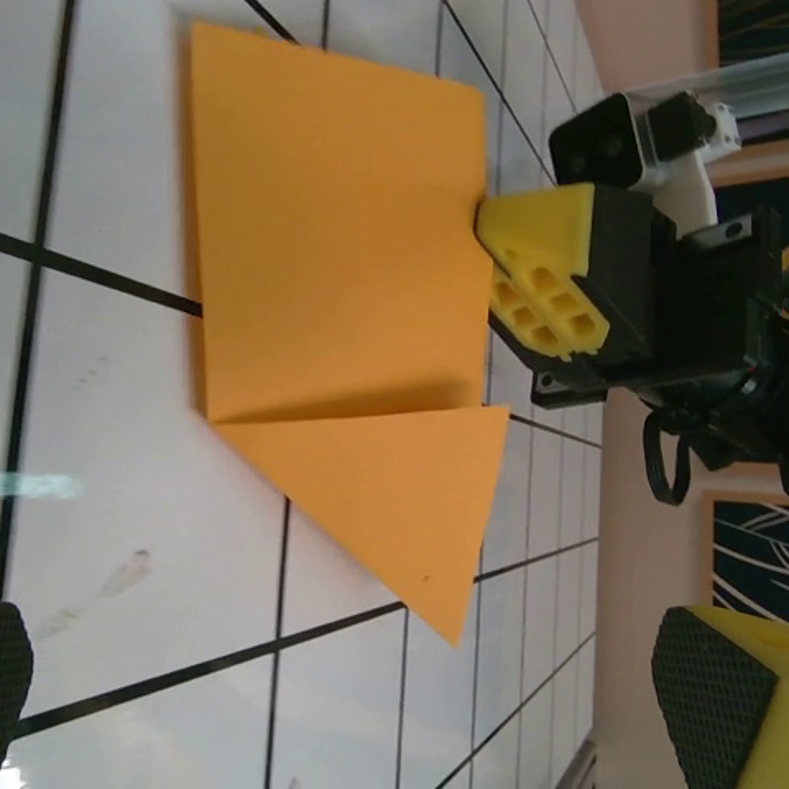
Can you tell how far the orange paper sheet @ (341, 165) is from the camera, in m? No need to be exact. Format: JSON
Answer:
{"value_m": 0.20}
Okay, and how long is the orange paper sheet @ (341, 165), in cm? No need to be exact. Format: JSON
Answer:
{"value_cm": 16}
